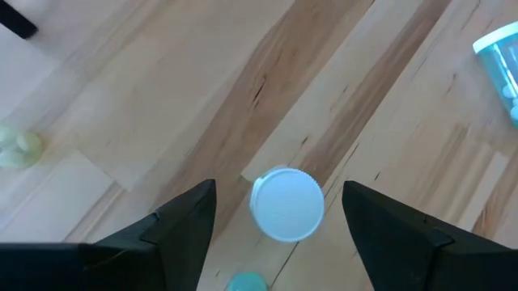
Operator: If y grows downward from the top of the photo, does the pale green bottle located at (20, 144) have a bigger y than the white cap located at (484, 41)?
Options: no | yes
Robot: yes
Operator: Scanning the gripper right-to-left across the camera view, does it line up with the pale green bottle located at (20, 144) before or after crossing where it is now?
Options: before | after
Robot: after
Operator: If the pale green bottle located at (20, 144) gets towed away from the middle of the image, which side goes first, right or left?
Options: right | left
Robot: left
